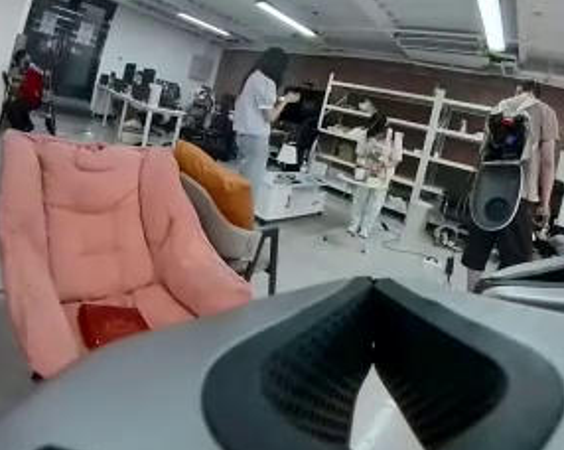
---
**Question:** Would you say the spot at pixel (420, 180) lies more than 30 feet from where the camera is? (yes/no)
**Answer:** no

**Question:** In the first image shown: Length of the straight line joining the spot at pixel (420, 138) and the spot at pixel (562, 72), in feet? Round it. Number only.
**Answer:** 8

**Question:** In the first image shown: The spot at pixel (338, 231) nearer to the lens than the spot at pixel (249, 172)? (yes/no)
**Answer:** no

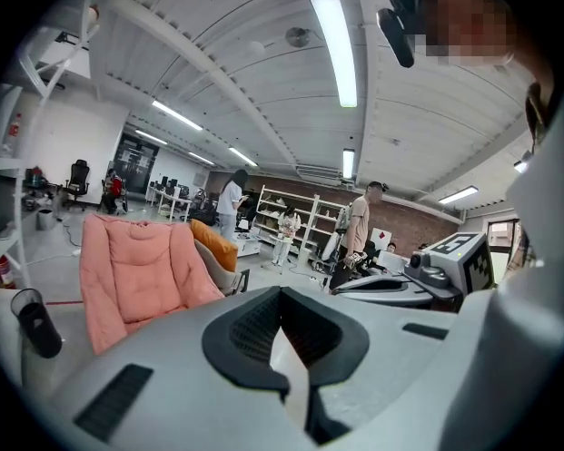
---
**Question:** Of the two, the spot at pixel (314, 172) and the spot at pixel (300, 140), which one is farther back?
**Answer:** spot at pixel (314, 172)

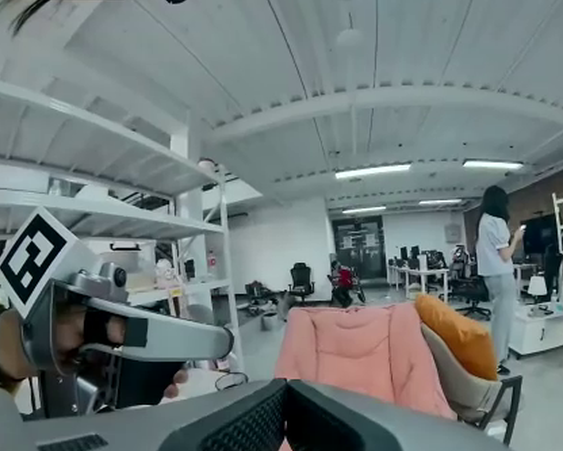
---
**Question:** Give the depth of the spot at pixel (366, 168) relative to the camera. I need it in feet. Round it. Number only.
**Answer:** 10

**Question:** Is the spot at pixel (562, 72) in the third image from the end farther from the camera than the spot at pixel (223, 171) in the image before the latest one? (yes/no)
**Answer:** no

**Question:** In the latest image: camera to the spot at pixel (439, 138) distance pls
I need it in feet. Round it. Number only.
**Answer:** 9

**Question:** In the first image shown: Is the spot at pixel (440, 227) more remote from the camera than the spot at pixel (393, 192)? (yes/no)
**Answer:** no

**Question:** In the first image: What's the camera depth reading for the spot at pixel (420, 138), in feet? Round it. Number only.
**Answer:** 13

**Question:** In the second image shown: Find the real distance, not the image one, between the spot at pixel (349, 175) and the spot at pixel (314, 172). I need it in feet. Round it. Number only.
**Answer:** 4

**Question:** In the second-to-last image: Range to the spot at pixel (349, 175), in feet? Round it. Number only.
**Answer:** 10

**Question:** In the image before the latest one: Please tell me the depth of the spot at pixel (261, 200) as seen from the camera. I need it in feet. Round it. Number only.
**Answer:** 16

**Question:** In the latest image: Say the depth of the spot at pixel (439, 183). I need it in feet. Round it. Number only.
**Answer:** 15

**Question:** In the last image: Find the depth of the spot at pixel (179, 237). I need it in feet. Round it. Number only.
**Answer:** 6

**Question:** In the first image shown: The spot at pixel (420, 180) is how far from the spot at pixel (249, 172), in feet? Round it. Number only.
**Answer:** 8

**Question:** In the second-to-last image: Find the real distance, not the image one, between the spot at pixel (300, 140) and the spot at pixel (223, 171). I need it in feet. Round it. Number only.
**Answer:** 12

